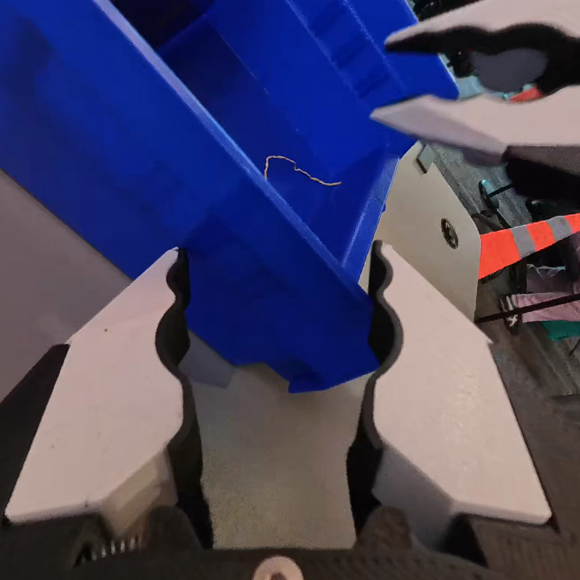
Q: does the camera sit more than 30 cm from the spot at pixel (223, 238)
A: no
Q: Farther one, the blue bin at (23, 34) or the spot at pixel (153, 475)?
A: the blue bin at (23, 34)
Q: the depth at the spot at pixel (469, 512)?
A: approx. 6 cm
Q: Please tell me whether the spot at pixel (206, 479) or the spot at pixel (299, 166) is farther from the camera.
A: the spot at pixel (299, 166)
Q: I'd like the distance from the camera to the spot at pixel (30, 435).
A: approx. 7 cm
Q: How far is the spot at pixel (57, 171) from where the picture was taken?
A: approx. 15 cm
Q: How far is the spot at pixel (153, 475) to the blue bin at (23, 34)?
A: approx. 12 cm
